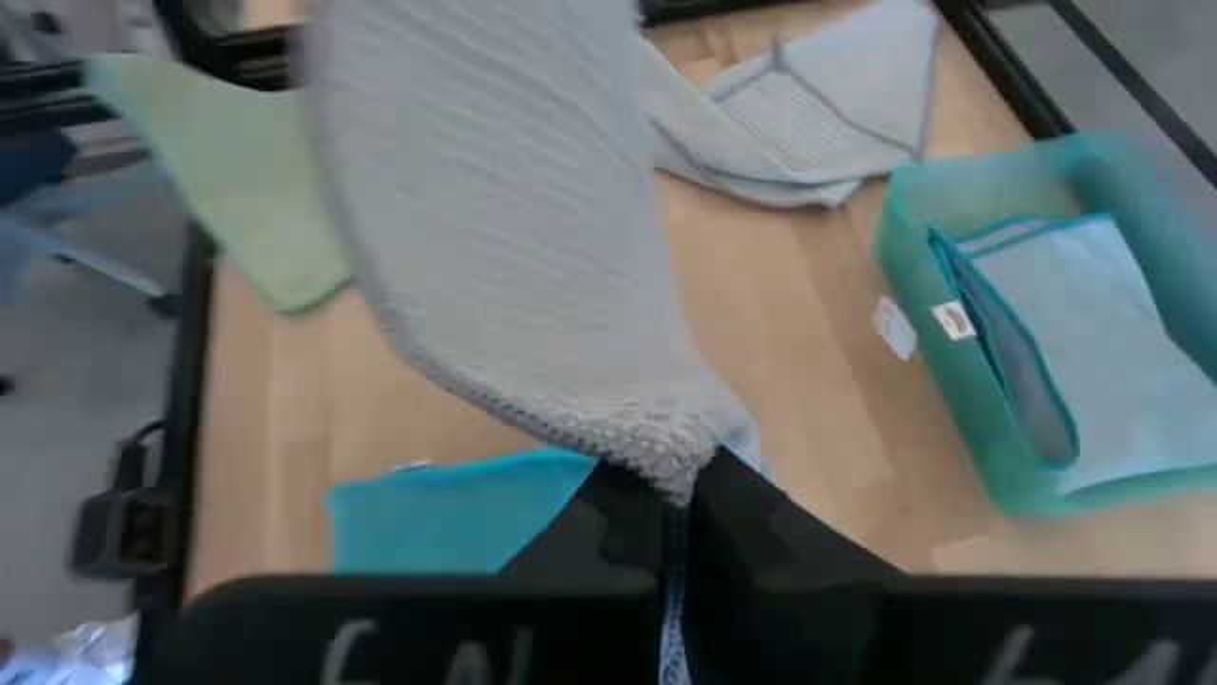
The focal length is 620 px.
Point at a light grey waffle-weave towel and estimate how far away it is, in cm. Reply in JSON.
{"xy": [805, 122], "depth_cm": 55.1}
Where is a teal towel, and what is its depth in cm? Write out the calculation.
Pixel: (1109, 392)
Opposite edges: (1026, 217), (1150, 472)
Size in the image = √((1150 - 1026)² + (472 - 217)²) = 284 px
True size ≈ 20.7 cm
Distance = focal length · true size / size in the image = 620 · 20.7 / 284 = 45.2 cm
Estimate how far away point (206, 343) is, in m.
0.48
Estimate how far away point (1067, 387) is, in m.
0.42
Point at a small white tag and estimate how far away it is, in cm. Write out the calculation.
Pixel: (894, 326)
Opposite edges: (877, 306), (913, 350)
Size in the image = √((913 - 877)² + (350 - 306)²) = 57 px
True size ≈ 3.7 cm
Distance = focal length · true size / size in the image = 620 · 3.7 / 57 = 40.2 cm
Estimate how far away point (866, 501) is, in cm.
40.7
